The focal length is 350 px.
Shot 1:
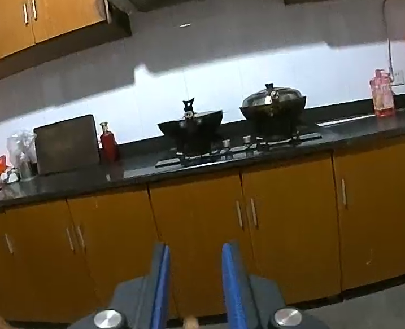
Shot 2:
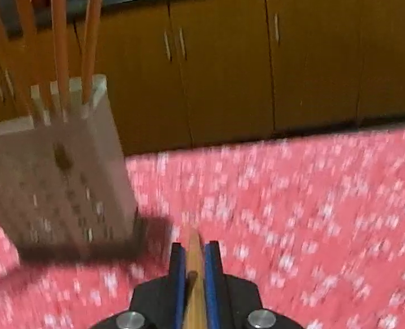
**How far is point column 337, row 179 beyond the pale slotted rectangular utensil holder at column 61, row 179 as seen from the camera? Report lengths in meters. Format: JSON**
{"result_m": 0.11}

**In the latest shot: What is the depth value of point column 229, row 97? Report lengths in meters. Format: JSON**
{"result_m": 1.45}

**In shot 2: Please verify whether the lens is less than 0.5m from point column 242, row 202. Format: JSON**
{"result": true}

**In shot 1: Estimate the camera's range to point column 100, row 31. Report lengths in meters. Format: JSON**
{"result_m": 1.64}

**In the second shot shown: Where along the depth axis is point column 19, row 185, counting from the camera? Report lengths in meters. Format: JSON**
{"result_m": 0.25}

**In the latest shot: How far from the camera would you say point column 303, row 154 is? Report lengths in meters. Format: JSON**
{"result_m": 0.39}

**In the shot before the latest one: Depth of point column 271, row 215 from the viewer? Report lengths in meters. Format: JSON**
{"result_m": 1.38}

